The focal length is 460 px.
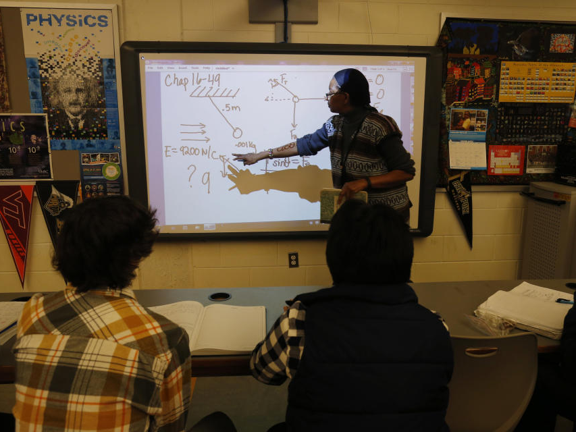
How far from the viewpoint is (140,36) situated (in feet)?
9.10

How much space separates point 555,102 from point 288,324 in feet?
9.22

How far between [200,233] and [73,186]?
84cm

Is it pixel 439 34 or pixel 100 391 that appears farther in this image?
pixel 439 34

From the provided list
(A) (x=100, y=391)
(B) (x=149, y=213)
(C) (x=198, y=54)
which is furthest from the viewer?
(C) (x=198, y=54)

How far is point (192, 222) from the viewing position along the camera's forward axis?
2.92 meters

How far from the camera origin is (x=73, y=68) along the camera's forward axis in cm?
276

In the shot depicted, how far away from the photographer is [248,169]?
114 inches

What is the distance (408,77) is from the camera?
2.84m

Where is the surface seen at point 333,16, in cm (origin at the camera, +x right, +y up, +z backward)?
(28, 124, -282)

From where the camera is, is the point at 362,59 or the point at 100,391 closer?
the point at 100,391

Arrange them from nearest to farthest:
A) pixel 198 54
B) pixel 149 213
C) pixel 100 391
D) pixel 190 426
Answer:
pixel 100 391 → pixel 149 213 → pixel 190 426 → pixel 198 54

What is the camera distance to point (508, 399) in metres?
1.23

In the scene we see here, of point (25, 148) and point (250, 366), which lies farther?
point (25, 148)

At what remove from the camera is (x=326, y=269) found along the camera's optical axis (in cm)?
303

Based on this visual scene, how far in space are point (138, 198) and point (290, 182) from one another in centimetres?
96

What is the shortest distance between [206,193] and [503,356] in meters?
2.09

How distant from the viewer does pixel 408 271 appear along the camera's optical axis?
1.04 meters

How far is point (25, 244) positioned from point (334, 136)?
206 centimetres

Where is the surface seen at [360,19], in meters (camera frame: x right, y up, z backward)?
(0.46, 1.23, -2.84)

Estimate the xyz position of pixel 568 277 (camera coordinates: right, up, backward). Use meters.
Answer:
(1.78, -0.39, -2.84)

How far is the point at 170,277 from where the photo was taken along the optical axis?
3.02m

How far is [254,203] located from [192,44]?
1.02 meters
